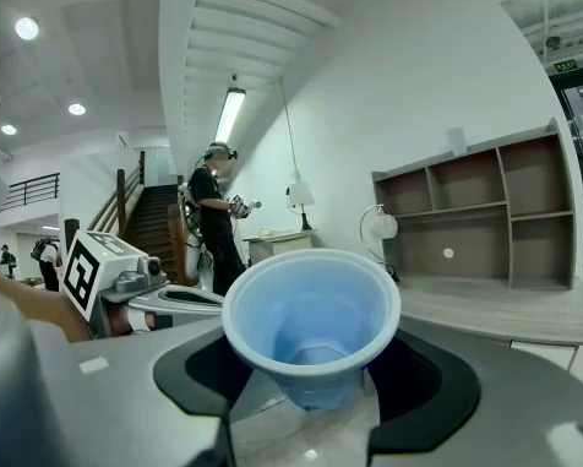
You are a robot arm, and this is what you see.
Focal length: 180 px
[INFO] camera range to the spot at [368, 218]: 116.3 centimeters
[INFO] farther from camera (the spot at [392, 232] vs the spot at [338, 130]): the spot at [338, 130]
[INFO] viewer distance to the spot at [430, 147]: 72.1 centimeters
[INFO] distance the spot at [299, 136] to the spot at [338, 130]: 56.5 centimeters
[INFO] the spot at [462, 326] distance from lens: 37.6 centimeters
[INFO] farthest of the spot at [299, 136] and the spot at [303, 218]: the spot at [299, 136]
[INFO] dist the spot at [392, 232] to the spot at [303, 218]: 75.8 centimeters
